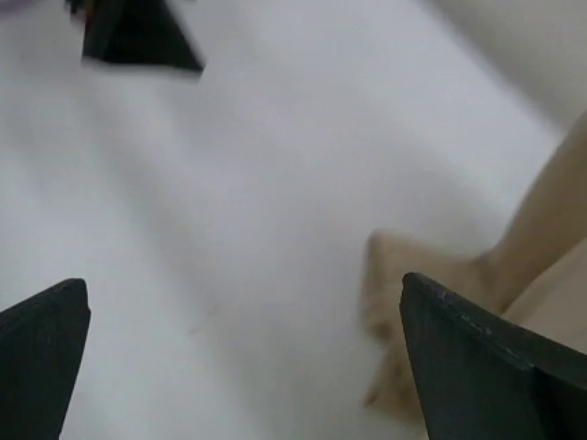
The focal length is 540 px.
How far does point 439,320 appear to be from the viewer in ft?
0.396

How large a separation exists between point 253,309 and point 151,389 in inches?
4.36

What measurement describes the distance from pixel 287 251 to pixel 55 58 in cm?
34.8

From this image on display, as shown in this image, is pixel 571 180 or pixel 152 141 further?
pixel 152 141

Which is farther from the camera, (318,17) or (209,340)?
(318,17)

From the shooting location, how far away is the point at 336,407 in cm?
45.3

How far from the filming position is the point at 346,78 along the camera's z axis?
657 millimetres

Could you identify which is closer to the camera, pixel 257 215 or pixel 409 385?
pixel 409 385

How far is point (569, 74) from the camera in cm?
70.0

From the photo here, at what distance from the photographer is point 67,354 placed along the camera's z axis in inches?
5.08

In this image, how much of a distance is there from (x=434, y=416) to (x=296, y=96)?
537 mm

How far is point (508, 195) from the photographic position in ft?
1.986

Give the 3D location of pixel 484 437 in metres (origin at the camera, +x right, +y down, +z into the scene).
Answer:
(0.033, 0.038, 0.096)

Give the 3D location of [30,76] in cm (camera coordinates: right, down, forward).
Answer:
(-29.0, -15.9, 58.0)

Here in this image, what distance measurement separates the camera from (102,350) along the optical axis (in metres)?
0.443

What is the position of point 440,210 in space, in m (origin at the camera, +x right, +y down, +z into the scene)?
(0.154, -0.010, 0.578)

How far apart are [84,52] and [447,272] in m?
0.371

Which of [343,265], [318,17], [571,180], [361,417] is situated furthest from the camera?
[318,17]

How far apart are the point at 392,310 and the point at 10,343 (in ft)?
1.369

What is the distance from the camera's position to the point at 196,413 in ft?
1.411

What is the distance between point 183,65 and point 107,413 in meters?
0.273

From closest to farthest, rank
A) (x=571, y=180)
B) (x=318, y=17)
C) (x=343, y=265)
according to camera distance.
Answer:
(x=571, y=180)
(x=343, y=265)
(x=318, y=17)

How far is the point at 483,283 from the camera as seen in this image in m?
0.519
